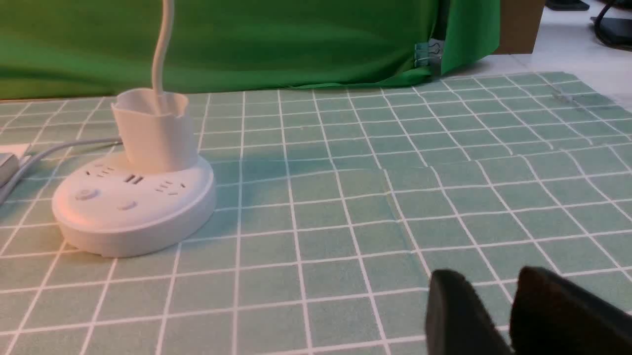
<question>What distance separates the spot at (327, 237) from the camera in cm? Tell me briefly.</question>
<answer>It's roughly 37.4 centimetres from the lens.</answer>
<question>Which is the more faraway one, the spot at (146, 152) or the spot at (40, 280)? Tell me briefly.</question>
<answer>That's the spot at (146, 152).</answer>
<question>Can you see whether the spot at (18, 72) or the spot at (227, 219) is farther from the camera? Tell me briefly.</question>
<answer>The spot at (18, 72) is farther.</answer>
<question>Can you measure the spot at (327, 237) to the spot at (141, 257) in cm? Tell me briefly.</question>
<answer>Looks like 15.0 centimetres.</answer>
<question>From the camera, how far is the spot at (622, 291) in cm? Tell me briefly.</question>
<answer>The camera is 32.3 centimetres from the spot at (622, 291).</answer>
